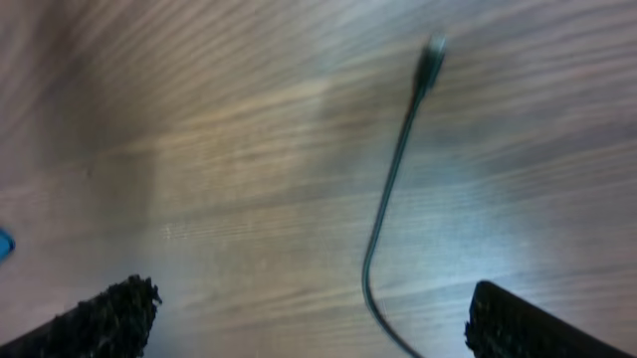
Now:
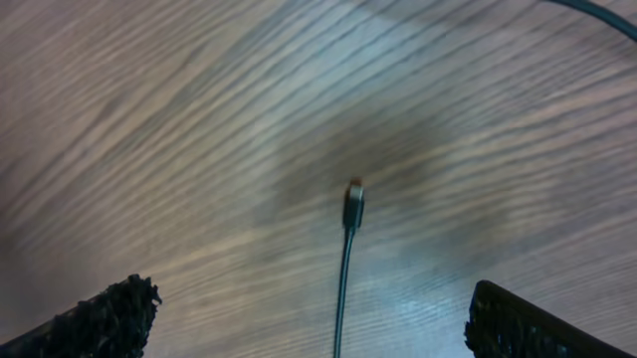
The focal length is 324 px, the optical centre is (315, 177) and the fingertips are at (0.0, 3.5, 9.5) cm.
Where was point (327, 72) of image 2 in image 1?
out of view
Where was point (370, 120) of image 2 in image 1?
out of view
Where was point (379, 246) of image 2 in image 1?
[445, 115]
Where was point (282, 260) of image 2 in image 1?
[336, 119]
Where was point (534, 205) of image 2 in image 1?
out of view
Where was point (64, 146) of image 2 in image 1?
out of view
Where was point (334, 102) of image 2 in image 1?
out of view
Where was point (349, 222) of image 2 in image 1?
[421, 80]
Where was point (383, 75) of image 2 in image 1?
out of view
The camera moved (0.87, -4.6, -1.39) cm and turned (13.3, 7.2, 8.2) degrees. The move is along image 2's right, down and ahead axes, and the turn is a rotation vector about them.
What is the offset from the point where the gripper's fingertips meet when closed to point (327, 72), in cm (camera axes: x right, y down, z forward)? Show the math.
Same point in image 1: out of view, so can't triangulate
Estimated depth ≈ 19.6 cm
Right of the camera = (x − centre x) × depth / focal length = (327 − 315) × 19.6 / 324 = 0.7 cm
Down from the camera = (y − centre y) × depth / focal length = (72 − 177) × 19.6 / 324 = -6.4 cm
Offset = (right, down, depth) − fingertips = (0.7, -6.4, 19.6) − (0.0, 3.5, 9.5) = (0.7, -9.9, 10.1) cm
Would closing now pinch that exact spot? no
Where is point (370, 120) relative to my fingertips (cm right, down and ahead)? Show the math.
Same point in image 1: out of view, so can't triangulate
Estimated depth ≈ 19.7 cm
Right of the camera = (x − centre x) × depth / focal length = (370 − 315) × 19.7 / 324 = 3.3 cm
Down from the camera = (y − centre y) × depth / focal length = (120 − 177) × 19.7 / 324 = -3.5 cm
Offset = (right, down, depth) − fingertips = (3.3, -3.5, 19.7) − (0.0, 3.5, 9.5) = (3.3, -7.0, 10.2) cm
Would closing now pinch that exact spot? no
